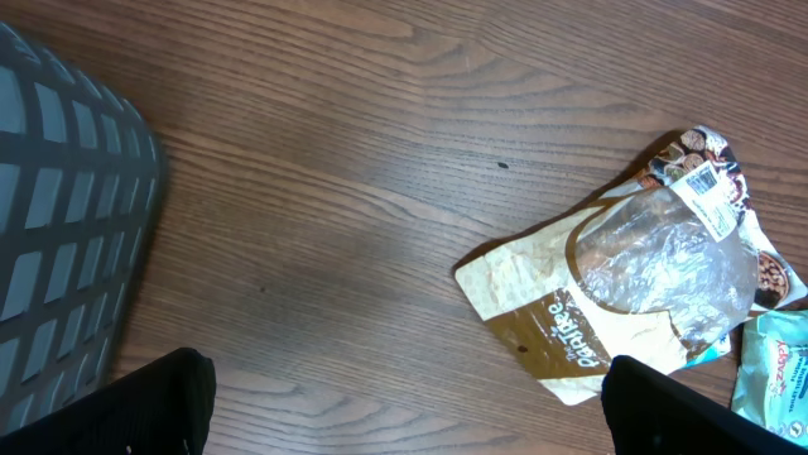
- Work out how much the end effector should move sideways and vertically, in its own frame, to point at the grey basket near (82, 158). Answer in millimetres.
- It's 145 millimetres left and 20 millimetres up in the gripper's frame.
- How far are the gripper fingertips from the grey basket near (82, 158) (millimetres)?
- About 180 millimetres from the grey basket near (82, 158).
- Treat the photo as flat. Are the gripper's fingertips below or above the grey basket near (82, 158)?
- The gripper's fingertips appear below the grey basket near (82, 158) in the photo.
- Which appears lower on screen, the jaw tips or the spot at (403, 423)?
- The spot at (403, 423) is lower in the photo.
